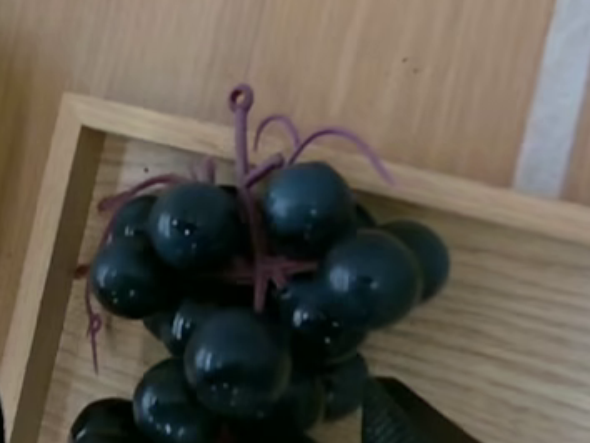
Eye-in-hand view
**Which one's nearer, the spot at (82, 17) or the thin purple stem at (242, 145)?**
the thin purple stem at (242, 145)

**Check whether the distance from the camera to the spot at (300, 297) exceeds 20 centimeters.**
no

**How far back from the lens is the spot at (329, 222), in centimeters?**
13.9 centimeters

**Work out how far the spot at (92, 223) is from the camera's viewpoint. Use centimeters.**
19.2 centimeters

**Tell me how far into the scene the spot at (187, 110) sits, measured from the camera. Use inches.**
7.7 inches

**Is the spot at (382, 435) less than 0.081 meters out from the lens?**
no

